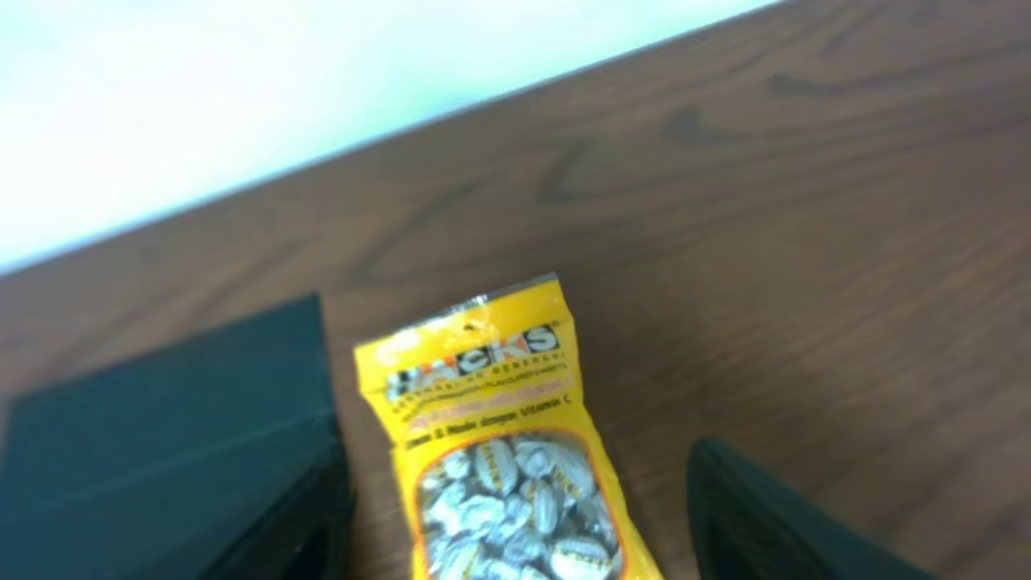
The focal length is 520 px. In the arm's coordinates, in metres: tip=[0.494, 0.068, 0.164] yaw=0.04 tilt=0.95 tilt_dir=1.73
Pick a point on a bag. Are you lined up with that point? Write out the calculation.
Bag: at (471, 385)
Going straight down, the gripper lands at: (570, 537)
Offset right in the image: about -0.044 m
Offset up in the image: about 0.066 m
Image right, in the arm's axes = (cos(yaw), sin(yaw)) = (cos(0.04), sin(0.04)) = (0.999, 0.040)
Image up, in the arm's axes = (-sin(yaw), cos(yaw)) = (-0.040, 0.999)
Move = offset right * image right + offset up * image up = -0.044 * (0.999, 0.040) + 0.066 * (-0.040, 0.999) = (-0.047, 0.064) m
Target = tip + move = (0.494, 0.068) + (-0.047, 0.064) = (0.447, 0.132) m
Length of the move = sqrt((-0.047)^2 + 0.064^2) = 0.079 m
Lined up (within 0.02 m)? 0.079 >= 0.02, so no
